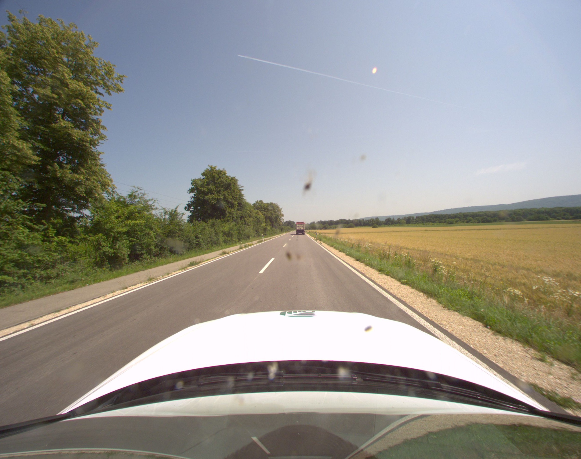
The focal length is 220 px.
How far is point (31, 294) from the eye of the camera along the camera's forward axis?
725cm

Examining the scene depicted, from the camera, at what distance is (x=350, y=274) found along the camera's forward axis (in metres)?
7.33

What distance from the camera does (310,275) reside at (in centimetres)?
719

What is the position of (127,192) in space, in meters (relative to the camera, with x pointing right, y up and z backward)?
(-11.75, 2.51, -15.31)

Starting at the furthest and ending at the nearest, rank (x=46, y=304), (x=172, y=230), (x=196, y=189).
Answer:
1. (x=196, y=189)
2. (x=172, y=230)
3. (x=46, y=304)

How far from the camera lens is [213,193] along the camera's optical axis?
33245mm

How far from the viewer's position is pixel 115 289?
721cm

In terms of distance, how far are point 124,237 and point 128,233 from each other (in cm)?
94

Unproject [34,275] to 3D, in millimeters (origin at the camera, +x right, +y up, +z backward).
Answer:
(-9912, -1783, -8286)

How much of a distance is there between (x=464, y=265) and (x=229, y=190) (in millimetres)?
34078

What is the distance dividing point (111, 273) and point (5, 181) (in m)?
5.62

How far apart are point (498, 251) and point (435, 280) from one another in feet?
26.0

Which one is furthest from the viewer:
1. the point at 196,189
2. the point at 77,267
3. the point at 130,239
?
the point at 196,189

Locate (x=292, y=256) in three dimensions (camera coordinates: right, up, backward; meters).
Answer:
(-0.13, -1.60, -12.46)

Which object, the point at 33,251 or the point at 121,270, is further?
the point at 121,270

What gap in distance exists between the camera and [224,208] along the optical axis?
33.8m

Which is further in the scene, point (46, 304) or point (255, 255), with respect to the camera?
point (255, 255)

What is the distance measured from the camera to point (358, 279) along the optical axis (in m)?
6.65

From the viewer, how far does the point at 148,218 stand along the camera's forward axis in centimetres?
1315

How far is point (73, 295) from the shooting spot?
6957mm

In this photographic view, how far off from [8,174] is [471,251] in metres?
22.6

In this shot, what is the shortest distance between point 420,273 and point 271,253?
30.0ft

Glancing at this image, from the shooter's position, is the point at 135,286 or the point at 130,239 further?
the point at 130,239
